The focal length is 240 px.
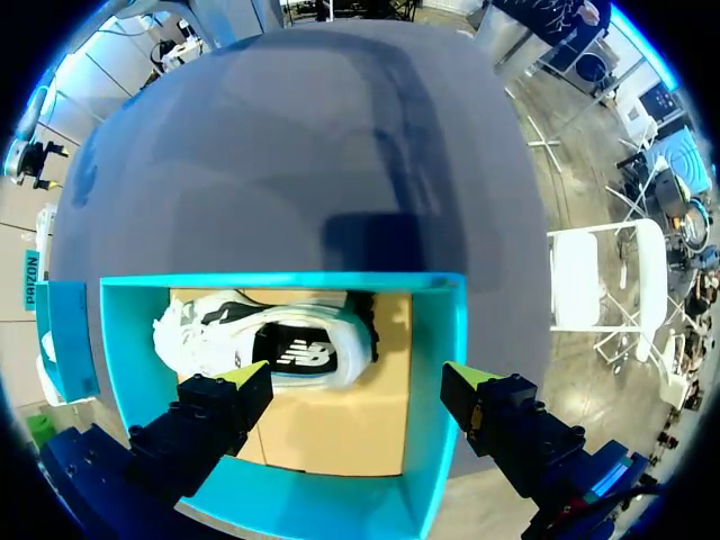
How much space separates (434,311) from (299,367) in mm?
142

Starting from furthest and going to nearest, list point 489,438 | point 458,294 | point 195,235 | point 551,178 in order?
point 551,178
point 195,235
point 458,294
point 489,438

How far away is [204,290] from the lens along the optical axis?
28.2 centimetres

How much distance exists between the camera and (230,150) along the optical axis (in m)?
0.30

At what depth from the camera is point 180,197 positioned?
0.30 meters

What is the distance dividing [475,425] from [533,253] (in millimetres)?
325

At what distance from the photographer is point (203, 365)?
18.3 centimetres

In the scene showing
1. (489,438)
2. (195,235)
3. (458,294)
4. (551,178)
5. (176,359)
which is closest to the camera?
(489,438)

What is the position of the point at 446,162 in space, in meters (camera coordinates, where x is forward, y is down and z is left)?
(0.296, -0.161, -0.125)

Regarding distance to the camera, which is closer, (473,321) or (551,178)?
(473,321)

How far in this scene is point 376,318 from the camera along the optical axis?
0.28 m

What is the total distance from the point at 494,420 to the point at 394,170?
0.30 meters

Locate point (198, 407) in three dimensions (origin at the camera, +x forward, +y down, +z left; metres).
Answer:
(0.059, 0.046, 0.055)

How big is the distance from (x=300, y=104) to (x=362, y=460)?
55.5 cm

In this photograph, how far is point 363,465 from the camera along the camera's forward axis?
26.5 centimetres

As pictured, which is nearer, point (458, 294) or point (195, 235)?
point (458, 294)

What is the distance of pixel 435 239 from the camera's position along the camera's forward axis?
0.29 meters

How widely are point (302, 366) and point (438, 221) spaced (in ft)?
0.78

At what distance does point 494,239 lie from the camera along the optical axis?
29.0 cm

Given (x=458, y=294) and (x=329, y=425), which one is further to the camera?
(x=329, y=425)

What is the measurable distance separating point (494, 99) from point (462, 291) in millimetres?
430

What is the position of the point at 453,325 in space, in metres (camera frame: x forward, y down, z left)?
(0.149, 0.034, -0.064)

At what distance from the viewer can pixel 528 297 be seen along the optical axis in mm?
285
